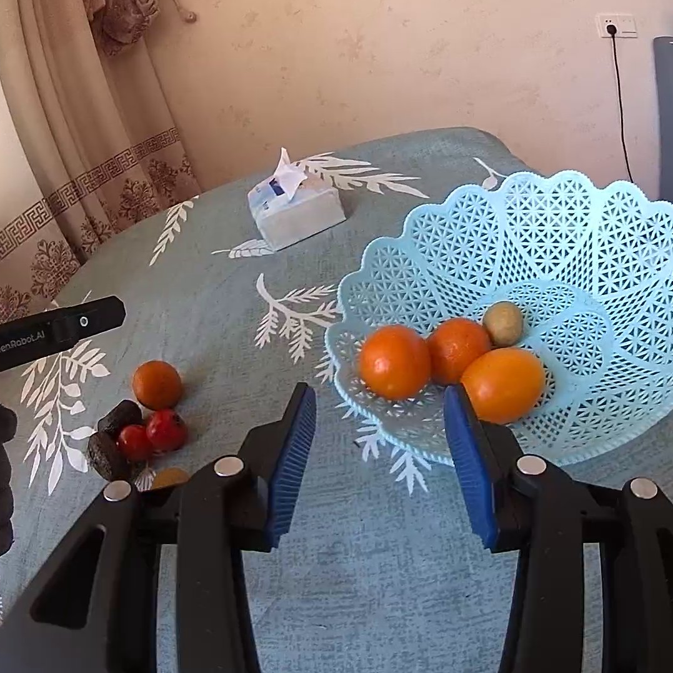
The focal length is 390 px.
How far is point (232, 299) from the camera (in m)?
0.357
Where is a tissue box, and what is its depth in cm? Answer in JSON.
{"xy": [285, 222], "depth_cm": 39.8}
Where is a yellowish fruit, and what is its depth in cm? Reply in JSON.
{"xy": [503, 318], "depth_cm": 20.9}
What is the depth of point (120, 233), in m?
0.617
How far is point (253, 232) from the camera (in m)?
0.482
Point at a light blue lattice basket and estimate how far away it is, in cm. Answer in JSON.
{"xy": [622, 304], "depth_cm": 20.1}
